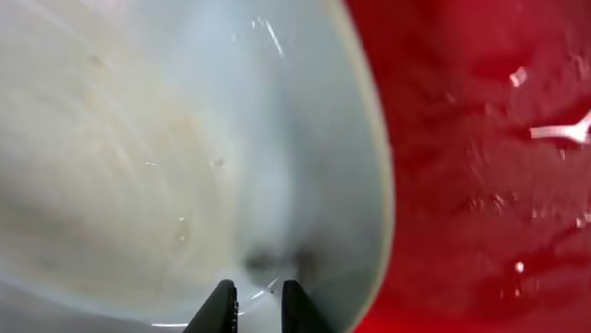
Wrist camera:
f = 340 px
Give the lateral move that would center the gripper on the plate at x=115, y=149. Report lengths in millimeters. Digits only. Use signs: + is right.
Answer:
-39
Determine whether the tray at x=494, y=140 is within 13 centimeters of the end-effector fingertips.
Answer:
Yes.
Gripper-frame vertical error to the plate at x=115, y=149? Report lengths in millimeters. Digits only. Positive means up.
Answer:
38
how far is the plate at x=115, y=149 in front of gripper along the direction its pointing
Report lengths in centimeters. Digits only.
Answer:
1.5
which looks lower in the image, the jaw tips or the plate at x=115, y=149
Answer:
The jaw tips.
